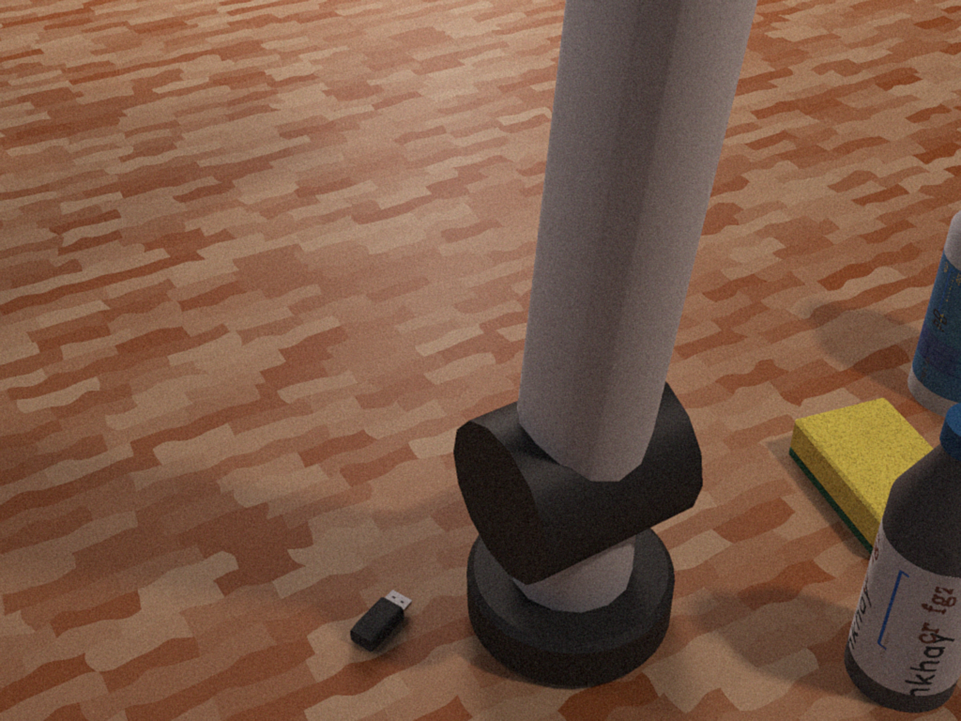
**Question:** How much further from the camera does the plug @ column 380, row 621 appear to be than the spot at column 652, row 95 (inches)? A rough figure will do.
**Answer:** Approx. 9 in.

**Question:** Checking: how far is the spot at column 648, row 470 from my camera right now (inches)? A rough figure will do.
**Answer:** Approx. 23 in.

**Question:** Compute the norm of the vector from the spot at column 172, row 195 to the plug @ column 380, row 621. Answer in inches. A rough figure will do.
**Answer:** Approx. 21 in.

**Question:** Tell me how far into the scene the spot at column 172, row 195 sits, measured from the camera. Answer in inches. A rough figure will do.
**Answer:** Approx. 41 in.

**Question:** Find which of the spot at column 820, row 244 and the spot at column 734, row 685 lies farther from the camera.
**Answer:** The spot at column 820, row 244.

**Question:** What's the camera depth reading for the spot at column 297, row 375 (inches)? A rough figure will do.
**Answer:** Approx. 33 in.

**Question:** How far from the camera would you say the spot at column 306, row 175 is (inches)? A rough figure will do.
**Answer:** Approx. 42 in.

